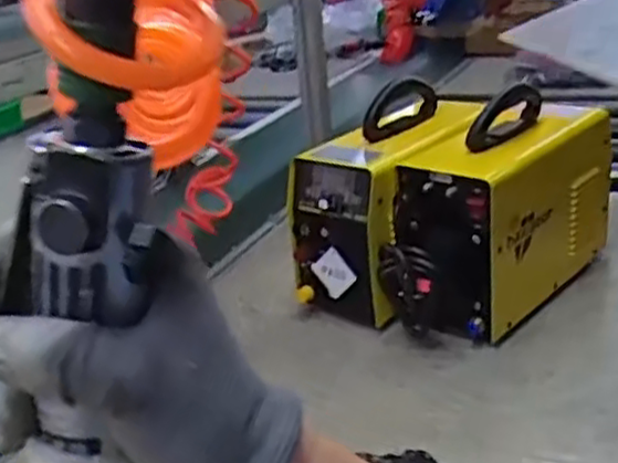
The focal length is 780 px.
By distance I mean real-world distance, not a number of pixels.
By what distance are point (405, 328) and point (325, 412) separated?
7.12 inches

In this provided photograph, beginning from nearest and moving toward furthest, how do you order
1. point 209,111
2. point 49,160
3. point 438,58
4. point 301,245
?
1. point 49,160
2. point 209,111
3. point 301,245
4. point 438,58

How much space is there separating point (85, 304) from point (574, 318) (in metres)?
0.83

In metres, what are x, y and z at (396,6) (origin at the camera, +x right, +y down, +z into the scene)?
(0.316, -0.819, 2.842)

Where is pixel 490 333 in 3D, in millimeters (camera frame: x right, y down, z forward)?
(213, 120, 926)

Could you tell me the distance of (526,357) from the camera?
890 mm

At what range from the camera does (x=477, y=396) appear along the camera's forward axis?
0.84m

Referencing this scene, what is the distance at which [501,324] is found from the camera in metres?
0.92

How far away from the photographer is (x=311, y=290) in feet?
3.32

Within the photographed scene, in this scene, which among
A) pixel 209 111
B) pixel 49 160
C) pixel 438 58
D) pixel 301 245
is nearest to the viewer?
pixel 49 160

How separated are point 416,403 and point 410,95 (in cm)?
42.9

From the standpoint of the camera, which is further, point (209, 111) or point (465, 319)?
point (465, 319)

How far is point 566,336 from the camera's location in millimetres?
934

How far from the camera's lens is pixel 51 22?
0.715 ft

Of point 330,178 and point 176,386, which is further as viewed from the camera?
point 330,178

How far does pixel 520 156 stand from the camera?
0.91m

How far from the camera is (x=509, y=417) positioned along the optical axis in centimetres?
79.2

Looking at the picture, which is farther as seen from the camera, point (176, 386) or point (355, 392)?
point (355, 392)

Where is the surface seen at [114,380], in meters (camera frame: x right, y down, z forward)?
(-0.059, 0.046, 0.234)

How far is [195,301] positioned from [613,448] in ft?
2.00

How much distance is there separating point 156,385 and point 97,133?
0.08 metres

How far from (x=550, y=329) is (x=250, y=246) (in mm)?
511

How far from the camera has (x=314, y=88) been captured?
1.44m
